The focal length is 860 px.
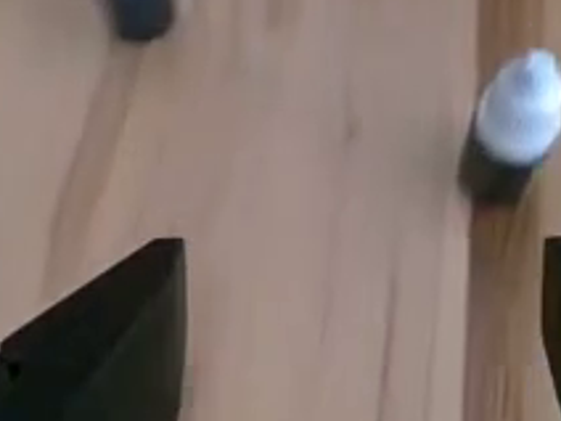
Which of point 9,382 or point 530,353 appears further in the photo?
point 530,353

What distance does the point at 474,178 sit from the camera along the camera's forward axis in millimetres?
204

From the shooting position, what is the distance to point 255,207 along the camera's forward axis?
0.693 ft

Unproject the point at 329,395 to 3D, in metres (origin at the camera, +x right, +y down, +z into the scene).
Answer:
(0.011, 0.040, 0.192)

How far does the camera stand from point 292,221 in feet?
0.688

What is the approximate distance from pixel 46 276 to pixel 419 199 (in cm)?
9.2

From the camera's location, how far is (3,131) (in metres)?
0.223

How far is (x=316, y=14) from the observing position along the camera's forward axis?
0.237 m

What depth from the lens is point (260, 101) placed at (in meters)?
0.225

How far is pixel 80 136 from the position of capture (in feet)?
0.728

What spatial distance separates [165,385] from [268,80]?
0.143 meters

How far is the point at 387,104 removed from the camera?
0.223 m

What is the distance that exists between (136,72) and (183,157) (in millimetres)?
30

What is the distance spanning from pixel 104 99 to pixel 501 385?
12.2 cm

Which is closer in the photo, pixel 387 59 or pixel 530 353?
pixel 530 353

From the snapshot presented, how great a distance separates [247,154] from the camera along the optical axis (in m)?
0.218

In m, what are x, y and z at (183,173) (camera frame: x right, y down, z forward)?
(-0.024, -0.010, 0.216)

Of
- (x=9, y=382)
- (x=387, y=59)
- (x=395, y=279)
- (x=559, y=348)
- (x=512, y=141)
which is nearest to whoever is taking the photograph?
(x=9, y=382)

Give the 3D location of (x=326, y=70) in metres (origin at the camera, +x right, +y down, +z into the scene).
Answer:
(0.012, -0.038, 0.228)

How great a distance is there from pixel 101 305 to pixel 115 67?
0.510ft

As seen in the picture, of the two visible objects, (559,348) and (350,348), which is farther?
(350,348)

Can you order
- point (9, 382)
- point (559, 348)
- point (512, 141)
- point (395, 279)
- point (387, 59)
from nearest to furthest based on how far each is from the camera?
1. point (9, 382)
2. point (559, 348)
3. point (512, 141)
4. point (395, 279)
5. point (387, 59)

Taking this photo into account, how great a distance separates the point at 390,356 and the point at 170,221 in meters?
0.061
